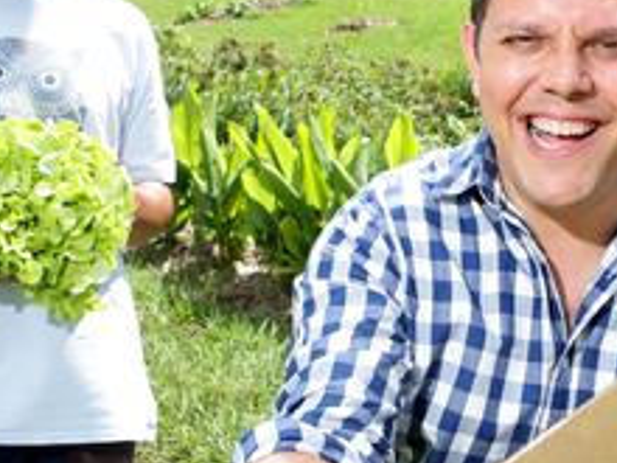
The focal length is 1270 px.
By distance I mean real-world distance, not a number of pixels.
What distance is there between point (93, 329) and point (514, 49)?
1.36 meters

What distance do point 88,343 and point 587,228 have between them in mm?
1246

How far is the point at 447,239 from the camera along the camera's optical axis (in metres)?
1.74

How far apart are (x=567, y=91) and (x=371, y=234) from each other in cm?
36

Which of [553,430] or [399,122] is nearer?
[553,430]

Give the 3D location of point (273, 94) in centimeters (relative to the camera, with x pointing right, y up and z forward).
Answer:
(-21, 85, 789)

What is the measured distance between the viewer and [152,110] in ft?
9.63

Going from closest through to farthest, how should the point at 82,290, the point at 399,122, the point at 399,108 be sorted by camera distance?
the point at 82,290 < the point at 399,122 < the point at 399,108

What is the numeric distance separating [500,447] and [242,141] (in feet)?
13.2

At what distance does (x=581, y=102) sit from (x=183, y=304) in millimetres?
4059

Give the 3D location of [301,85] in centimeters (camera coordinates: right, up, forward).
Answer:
(-4, 92, 802)

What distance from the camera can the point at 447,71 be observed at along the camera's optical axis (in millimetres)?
8969

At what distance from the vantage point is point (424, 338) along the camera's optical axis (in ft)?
5.64

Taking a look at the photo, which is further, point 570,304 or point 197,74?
point 197,74

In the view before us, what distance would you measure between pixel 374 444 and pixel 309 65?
746 centimetres

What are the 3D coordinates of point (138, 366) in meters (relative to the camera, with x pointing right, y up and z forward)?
(-0.36, -0.29, 2.81)

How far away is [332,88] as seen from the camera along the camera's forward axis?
26.4 ft

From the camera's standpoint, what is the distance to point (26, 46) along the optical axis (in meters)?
2.69

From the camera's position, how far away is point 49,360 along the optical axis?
8.65ft

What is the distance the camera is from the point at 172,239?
6.42m

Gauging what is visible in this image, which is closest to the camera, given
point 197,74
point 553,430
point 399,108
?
point 553,430

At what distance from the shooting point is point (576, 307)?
1.77 m
